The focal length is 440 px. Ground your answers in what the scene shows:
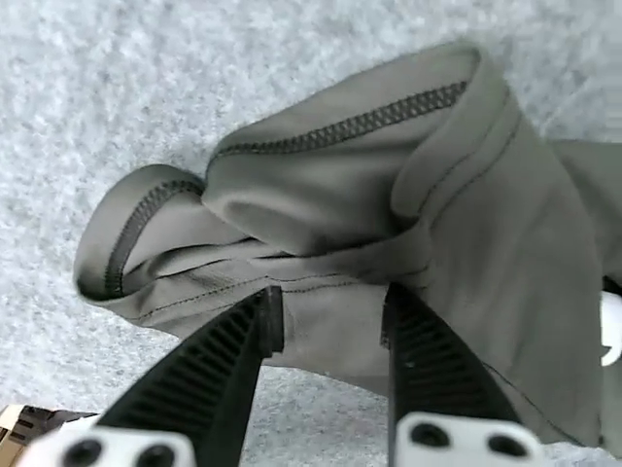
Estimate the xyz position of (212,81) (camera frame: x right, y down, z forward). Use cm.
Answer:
(-2.7, -4.6, 13.7)

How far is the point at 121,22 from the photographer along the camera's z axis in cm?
12.9

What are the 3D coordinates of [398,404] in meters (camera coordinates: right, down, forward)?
(0.019, 0.033, 0.084)

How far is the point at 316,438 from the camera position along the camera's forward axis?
0.246 meters

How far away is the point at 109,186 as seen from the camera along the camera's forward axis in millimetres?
161

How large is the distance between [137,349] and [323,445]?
118 mm

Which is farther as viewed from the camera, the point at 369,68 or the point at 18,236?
the point at 18,236

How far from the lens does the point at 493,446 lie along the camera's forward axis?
0.240 ft

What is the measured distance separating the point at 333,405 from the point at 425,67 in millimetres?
170

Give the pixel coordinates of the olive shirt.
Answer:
(389, 195)

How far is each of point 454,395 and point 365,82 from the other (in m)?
0.090

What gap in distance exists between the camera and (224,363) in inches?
3.90

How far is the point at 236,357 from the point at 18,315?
0.152 m

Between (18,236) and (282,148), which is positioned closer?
(282,148)

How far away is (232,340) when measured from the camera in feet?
0.351

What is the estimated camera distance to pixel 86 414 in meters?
0.243

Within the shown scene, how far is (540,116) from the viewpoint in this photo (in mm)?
139
